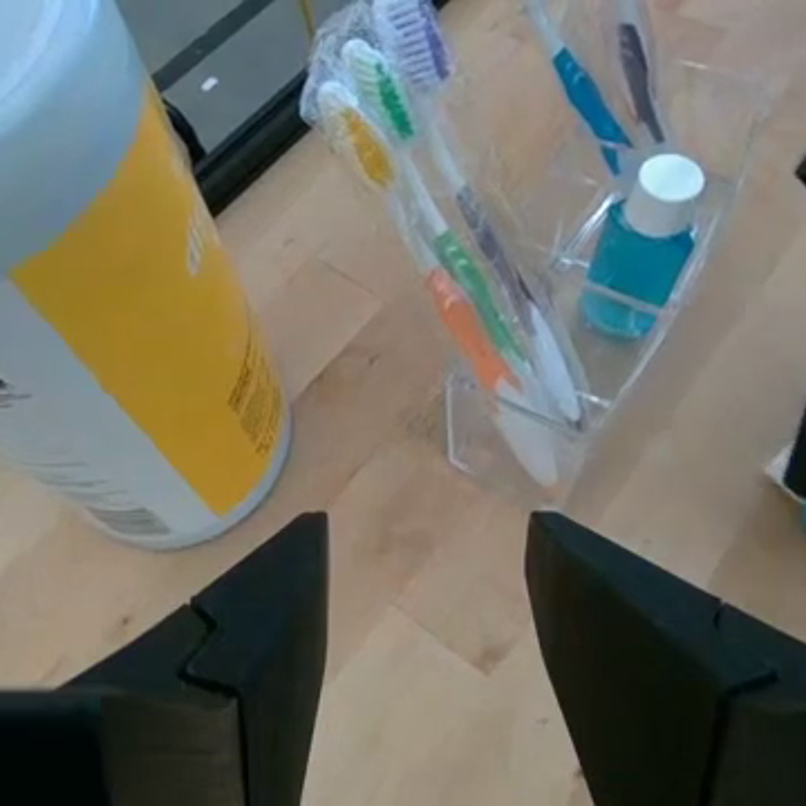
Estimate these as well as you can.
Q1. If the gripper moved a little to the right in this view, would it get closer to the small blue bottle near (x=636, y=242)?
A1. Yes.

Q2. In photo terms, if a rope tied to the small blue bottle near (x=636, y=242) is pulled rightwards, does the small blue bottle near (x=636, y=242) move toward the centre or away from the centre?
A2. Away from the centre.

